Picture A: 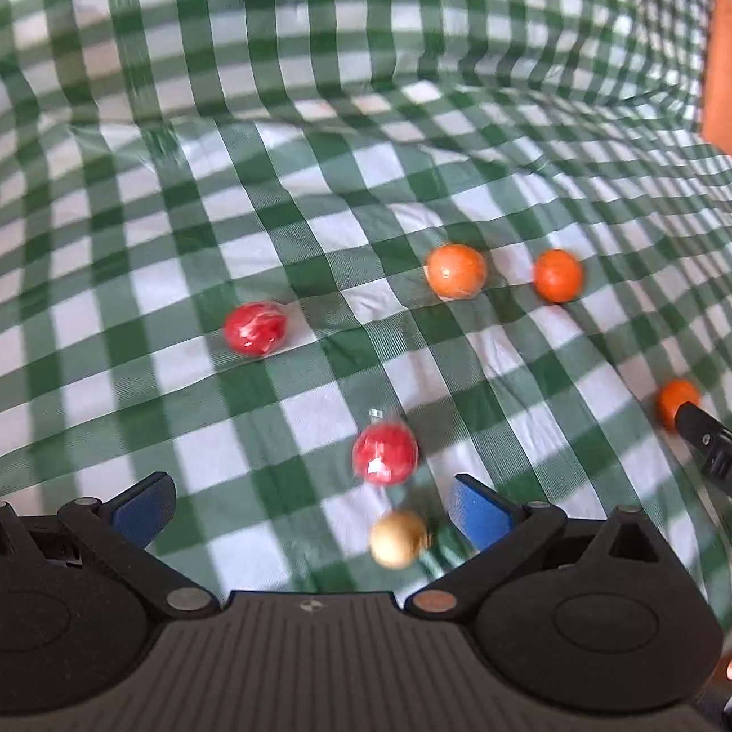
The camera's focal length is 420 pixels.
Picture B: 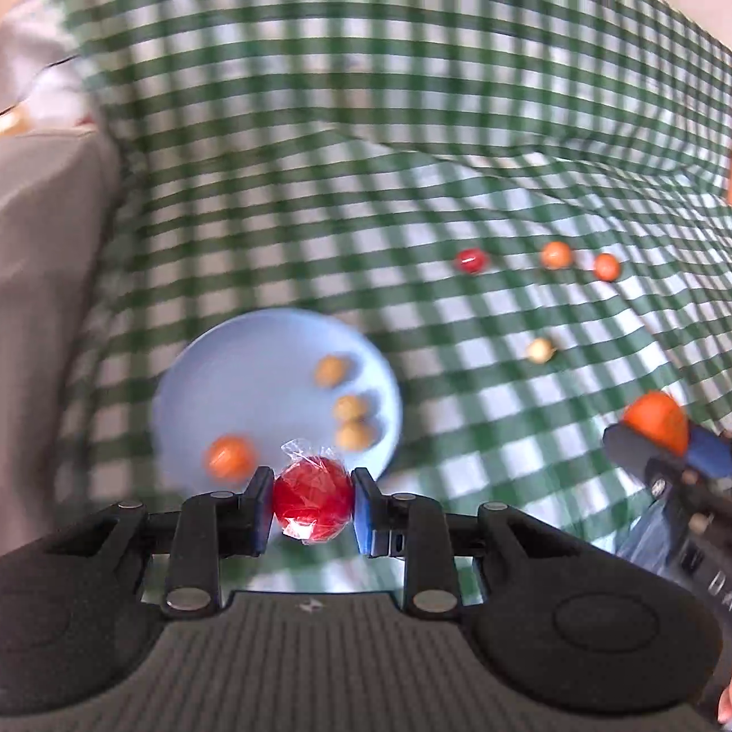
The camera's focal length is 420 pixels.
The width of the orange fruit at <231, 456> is 38mm.
